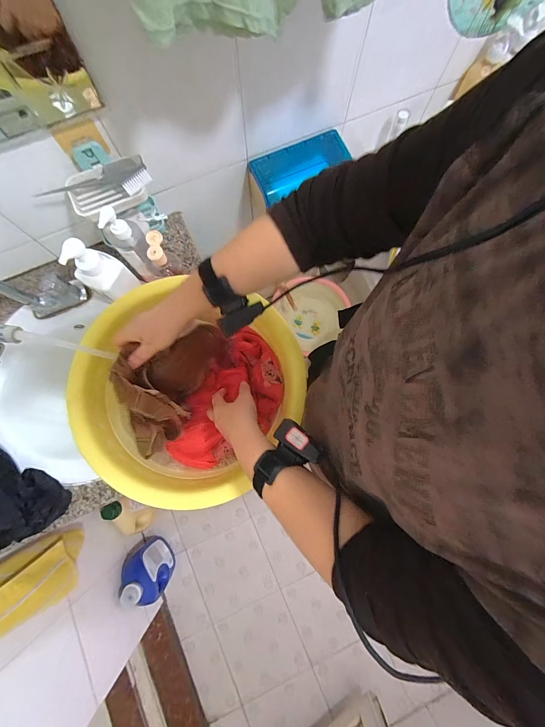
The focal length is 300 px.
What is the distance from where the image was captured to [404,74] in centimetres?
68.1

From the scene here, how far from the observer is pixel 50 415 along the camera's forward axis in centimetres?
72.1

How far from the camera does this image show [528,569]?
15.5 cm

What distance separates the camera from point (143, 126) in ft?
1.814

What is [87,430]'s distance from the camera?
1.616 ft

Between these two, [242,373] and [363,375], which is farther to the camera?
[242,373]

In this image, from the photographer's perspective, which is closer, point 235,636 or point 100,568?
point 100,568

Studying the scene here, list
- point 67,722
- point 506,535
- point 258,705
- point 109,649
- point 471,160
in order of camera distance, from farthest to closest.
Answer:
1. point 258,705
2. point 109,649
3. point 67,722
4. point 471,160
5. point 506,535

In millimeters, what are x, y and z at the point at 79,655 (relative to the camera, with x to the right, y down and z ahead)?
(-514, 776, 805)

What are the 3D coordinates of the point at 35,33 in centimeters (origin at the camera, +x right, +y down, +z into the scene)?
(-48.6, -67.5, 61.9)

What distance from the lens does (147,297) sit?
1.723 feet

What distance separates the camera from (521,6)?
24.74 inches

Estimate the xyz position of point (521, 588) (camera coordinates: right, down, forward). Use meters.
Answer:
(0.130, 0.118, 0.159)

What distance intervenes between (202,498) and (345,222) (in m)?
0.441

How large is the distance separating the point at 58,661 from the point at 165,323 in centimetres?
93.4

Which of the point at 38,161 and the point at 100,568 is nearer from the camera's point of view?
the point at 38,161

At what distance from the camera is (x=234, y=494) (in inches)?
19.17

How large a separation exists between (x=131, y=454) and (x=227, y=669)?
1.293m

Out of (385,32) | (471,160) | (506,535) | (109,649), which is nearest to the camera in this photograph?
(506,535)

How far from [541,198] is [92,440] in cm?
58.9

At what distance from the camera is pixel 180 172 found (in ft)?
2.225

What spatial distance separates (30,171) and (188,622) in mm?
1585

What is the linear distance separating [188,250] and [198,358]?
12.86 inches
